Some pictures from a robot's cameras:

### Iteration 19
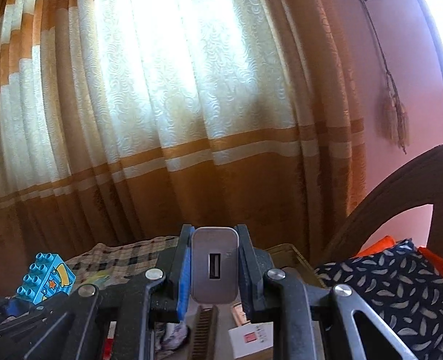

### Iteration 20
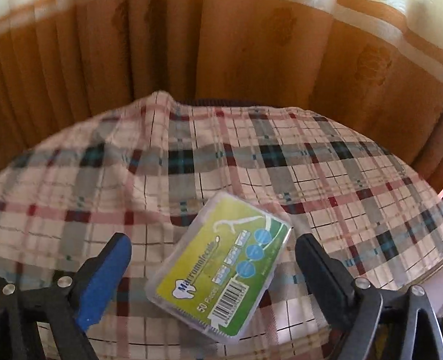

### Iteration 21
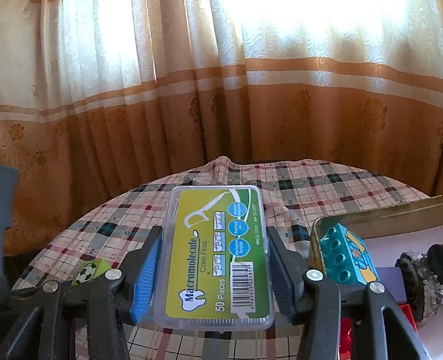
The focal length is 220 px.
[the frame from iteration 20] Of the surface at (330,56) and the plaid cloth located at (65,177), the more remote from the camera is the surface at (330,56).
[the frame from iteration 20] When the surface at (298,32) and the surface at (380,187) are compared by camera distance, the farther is the surface at (298,32).
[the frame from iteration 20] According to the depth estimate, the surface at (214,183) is 16.5 cm from the camera.
